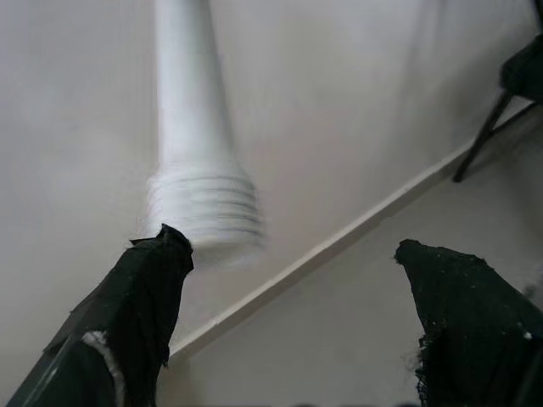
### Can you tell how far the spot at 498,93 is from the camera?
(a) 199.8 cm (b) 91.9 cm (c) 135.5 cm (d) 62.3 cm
b

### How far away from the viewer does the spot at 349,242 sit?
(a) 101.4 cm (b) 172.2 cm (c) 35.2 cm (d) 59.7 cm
a

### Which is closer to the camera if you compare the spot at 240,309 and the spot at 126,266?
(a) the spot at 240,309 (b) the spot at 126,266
b

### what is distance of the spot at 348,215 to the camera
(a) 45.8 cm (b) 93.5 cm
b

